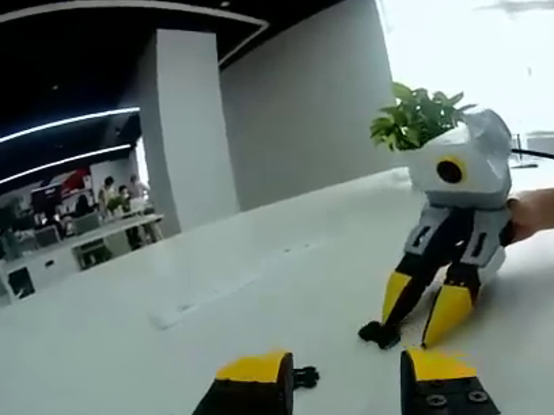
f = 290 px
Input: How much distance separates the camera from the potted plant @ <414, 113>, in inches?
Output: 31.8 in
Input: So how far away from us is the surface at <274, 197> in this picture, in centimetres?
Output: 348.3 cm
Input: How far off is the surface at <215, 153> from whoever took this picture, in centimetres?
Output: 285.6 cm
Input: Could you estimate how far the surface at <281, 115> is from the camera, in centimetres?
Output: 312.0 cm
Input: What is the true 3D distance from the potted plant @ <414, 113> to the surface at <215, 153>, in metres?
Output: 2.318 m
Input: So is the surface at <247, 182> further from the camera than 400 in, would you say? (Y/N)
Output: N
